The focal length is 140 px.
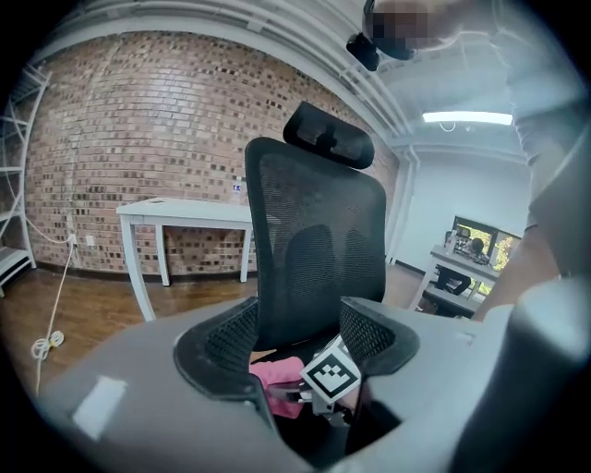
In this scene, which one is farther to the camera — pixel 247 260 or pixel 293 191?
pixel 247 260

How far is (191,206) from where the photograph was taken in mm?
697

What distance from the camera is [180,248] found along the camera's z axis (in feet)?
3.107

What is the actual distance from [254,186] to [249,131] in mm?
1087

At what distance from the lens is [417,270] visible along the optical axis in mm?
2227

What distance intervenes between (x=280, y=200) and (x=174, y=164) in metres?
1.078

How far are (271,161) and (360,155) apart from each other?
0.343 m

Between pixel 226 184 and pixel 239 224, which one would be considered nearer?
pixel 239 224

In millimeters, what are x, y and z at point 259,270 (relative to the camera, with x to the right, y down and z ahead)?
(-75, 77, 267)

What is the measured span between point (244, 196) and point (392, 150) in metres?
2.983

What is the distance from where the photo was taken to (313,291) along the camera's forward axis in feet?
1.041

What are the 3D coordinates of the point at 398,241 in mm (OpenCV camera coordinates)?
(2105, 202, 2512)

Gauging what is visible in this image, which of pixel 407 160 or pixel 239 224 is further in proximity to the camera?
pixel 407 160

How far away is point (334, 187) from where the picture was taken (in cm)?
38.8

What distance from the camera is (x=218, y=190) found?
1.021 meters

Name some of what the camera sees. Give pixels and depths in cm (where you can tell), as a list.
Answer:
- cloth (276, 381)
- backrest (318, 248): 33.3 cm

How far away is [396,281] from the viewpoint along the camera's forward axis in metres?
1.812

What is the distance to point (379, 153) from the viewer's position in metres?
2.076
